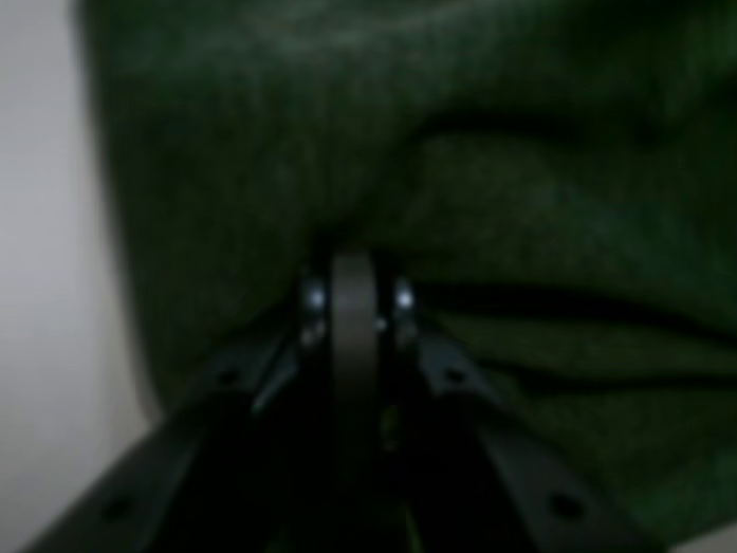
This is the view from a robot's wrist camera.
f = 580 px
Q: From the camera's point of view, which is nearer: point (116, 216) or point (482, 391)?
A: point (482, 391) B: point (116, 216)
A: A
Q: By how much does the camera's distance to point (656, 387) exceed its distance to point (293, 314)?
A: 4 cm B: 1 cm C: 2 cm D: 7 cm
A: A
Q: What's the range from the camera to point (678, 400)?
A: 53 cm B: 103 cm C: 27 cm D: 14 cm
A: D
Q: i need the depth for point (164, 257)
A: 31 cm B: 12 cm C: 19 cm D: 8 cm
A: B
